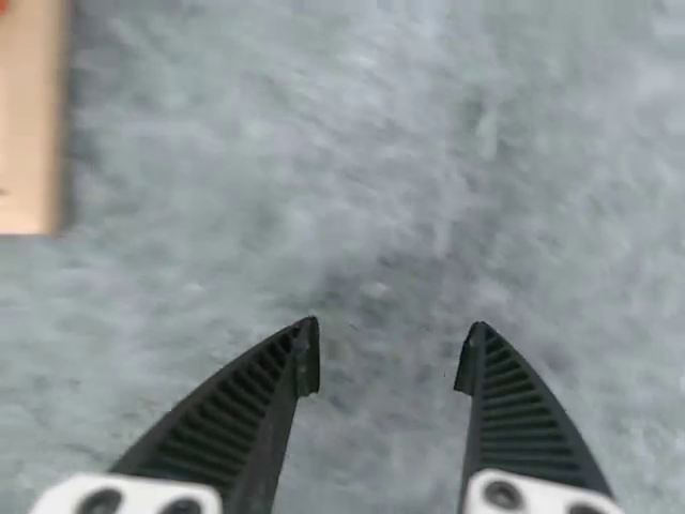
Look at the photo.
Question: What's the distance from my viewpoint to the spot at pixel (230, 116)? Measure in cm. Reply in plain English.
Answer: The camera sees the spot at pixel (230, 116) at a depth of 13.5cm.

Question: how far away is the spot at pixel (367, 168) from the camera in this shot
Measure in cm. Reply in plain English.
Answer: The distance between the lens and the spot at pixel (367, 168) is 14.3cm.

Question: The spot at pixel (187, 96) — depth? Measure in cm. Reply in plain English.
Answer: The scene depth at the spot at pixel (187, 96) is 13.3cm.

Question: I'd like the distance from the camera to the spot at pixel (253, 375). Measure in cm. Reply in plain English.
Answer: In this image, the depth of the spot at pixel (253, 375) is roughly 10.5cm.

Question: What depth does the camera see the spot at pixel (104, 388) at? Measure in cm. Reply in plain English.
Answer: Looking through the camera, the spot at pixel (104, 388) is about 13.0cm away.

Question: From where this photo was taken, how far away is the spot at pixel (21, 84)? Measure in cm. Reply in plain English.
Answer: The estimated depth of the spot at pixel (21, 84) from the camera is 11.8cm.

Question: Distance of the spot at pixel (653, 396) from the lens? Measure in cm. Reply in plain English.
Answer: From the viewpoint of this photo, the spot at pixel (653, 396) is 16.2cm away.

